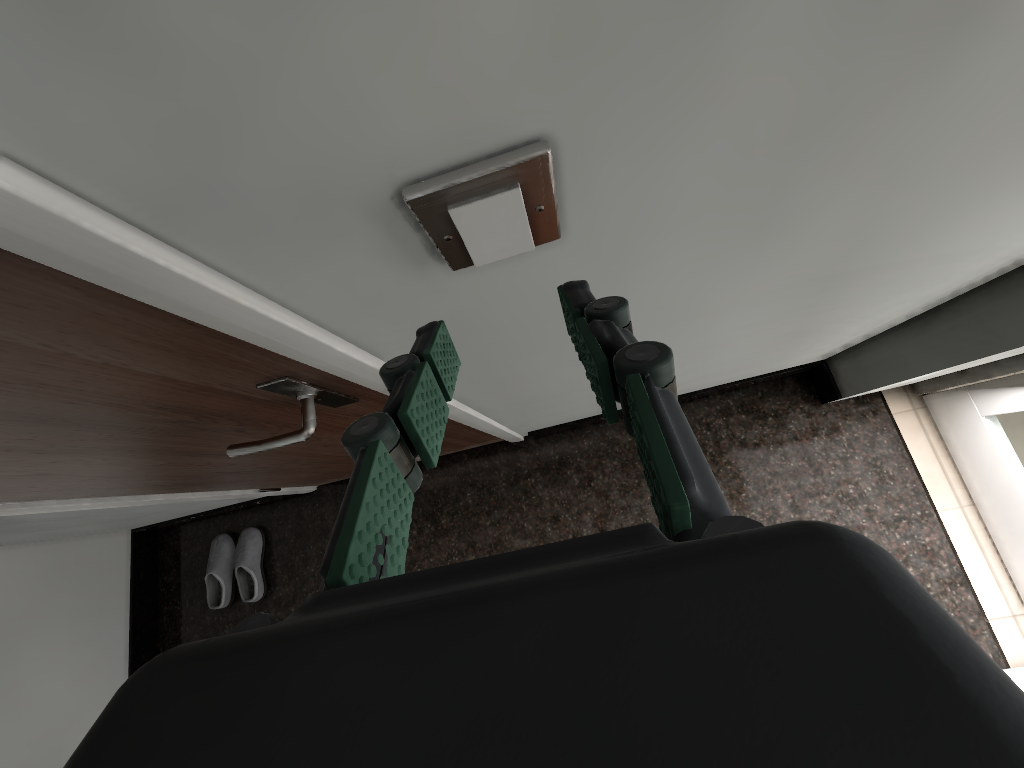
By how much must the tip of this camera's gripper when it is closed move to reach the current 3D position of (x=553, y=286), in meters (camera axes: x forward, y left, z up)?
(0.215, -0.042, 0.077)

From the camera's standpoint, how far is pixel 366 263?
287mm

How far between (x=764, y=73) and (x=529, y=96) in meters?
0.125

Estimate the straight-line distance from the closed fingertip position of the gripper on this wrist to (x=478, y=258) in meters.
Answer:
0.130

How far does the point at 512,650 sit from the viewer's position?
0.129 feet

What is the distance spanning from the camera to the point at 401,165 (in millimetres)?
213

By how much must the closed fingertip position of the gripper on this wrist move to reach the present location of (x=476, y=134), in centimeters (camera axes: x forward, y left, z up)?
(3.5, 1.6, 11.1)

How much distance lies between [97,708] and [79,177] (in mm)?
2067

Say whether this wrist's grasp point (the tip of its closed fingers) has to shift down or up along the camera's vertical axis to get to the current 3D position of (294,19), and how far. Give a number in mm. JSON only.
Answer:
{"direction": "up", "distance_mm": 114}

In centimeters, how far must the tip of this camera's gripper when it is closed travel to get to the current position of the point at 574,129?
13.3

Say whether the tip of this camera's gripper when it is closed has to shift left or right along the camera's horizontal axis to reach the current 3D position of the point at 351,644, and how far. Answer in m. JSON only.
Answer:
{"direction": "left", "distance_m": 0.016}

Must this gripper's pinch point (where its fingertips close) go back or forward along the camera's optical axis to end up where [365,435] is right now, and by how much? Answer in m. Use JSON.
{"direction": "back", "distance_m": 0.054}

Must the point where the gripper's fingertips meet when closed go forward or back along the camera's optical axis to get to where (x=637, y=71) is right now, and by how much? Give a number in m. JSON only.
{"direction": "forward", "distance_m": 0.021}

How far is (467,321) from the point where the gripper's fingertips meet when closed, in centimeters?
25.6

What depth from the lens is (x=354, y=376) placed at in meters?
0.462

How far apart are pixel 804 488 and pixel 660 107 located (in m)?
1.444

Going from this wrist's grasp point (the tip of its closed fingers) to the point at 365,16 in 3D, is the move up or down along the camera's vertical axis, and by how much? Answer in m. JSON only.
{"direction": "up", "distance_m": 0.118}

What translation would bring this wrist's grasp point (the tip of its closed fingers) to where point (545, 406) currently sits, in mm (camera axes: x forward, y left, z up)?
(818, -84, -71)

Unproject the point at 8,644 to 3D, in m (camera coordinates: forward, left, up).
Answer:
(1.203, 1.509, -0.781)

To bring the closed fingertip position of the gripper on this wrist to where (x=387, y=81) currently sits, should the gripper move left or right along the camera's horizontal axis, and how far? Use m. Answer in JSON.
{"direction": "left", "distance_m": 0.051}
